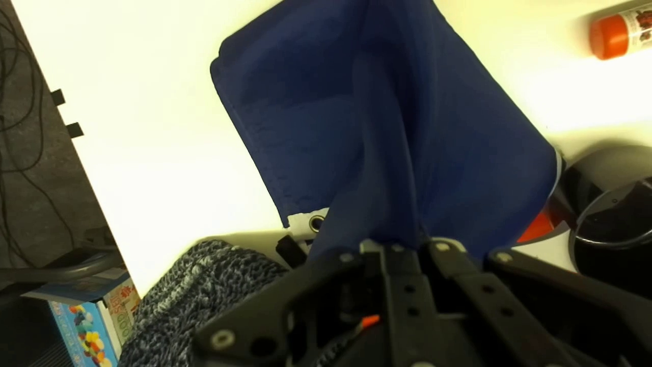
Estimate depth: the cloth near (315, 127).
About 38.6 cm

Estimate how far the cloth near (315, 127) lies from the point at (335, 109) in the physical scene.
About 2.9 cm

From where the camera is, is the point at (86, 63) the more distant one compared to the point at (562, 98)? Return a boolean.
True

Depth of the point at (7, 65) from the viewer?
About 139.9 cm

